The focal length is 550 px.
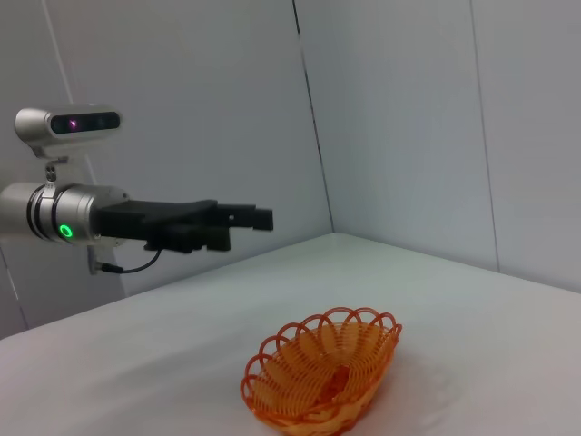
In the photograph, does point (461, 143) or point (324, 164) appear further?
point (324, 164)

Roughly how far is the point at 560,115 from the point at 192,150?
22.16 inches

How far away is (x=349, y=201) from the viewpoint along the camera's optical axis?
38.40 inches

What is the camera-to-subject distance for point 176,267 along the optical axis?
927 mm

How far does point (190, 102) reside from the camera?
2.953ft

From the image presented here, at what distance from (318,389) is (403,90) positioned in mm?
451

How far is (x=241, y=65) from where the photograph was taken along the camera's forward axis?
0.928 metres

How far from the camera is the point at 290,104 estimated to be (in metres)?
0.976

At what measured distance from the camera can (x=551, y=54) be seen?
0.549 metres

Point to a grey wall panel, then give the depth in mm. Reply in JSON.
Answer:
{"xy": [409, 119], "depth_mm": 767}

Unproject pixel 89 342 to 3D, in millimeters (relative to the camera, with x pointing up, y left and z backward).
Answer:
(-160, 269, -722)

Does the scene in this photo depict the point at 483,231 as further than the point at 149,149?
No

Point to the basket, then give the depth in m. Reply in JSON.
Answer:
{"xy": [323, 372], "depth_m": 0.491}

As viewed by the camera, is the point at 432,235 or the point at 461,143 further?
the point at 432,235

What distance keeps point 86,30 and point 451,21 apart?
523mm

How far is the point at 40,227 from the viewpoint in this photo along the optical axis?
1.613 ft

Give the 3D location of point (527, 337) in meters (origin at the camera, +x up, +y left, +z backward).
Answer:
(-0.111, -0.219, -0.524)

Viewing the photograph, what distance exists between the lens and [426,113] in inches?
28.92

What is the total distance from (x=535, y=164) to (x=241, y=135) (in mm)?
499
